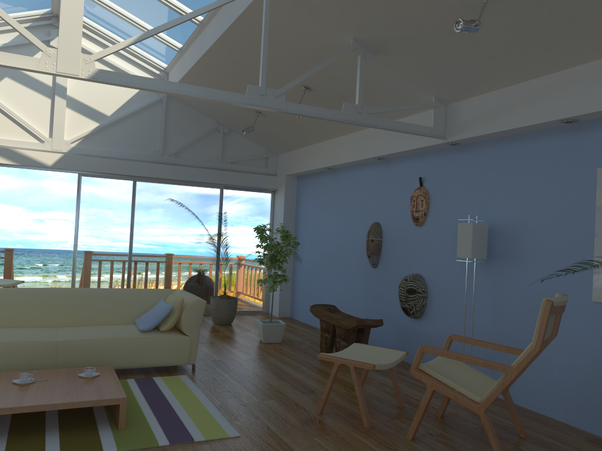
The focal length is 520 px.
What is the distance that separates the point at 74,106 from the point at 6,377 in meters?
4.63

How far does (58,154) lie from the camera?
22.8 feet

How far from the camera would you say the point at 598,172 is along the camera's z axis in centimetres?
367

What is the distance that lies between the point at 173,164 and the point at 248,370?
3929mm

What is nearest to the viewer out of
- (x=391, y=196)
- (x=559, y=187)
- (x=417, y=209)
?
(x=559, y=187)

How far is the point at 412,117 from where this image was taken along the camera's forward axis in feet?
17.3

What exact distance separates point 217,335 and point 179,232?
199 centimetres

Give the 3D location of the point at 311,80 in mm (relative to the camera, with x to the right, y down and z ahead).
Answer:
(107, -1515, 5429)

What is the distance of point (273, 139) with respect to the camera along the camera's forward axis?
25.3 feet

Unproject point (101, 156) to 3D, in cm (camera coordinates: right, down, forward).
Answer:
(-277, -96, 724)

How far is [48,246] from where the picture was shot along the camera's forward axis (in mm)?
12901

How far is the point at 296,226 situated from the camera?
809 cm

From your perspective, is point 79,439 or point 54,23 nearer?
point 79,439

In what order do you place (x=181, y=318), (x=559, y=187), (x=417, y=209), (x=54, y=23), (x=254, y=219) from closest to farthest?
(x=559, y=187)
(x=181, y=318)
(x=417, y=209)
(x=54, y=23)
(x=254, y=219)

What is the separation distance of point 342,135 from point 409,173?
1.26 metres

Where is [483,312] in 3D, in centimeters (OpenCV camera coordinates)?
(160, 76, 456)

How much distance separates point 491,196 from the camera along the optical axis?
455 centimetres

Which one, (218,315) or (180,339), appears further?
(218,315)

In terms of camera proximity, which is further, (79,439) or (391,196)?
(391,196)

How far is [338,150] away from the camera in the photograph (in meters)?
6.61

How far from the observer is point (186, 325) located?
15.3 feet

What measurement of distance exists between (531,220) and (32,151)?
604cm

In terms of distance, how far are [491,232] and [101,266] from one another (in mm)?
5219
